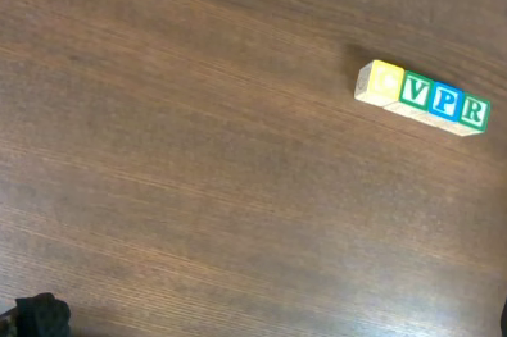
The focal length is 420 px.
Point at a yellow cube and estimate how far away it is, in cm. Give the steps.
Position in the image: (379, 86)
Endpoints: (358, 78), (400, 89)
Span in pixels = √((400 − 358)² + (89 − 78)²) = 43 px
Physical span ≈ 3.8 cm
Distance from the camera = focal length × physical span / span in pixels = 420 × 3.8 / 43 = 37.1 cm
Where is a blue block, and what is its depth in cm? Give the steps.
Position in the image: (447, 96)
Endpoints: (441, 117), (451, 86)
Span in pixels = √((451 − 441)² + (117 − 86)²) = 33 px
Physical span ≈ 3.0 cm
Distance from the camera = focal length × physical span / span in pixels = 420 × 3.0 / 33 = 38.2 cm
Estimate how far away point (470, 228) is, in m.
0.402
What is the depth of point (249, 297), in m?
0.353
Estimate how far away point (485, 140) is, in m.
0.411
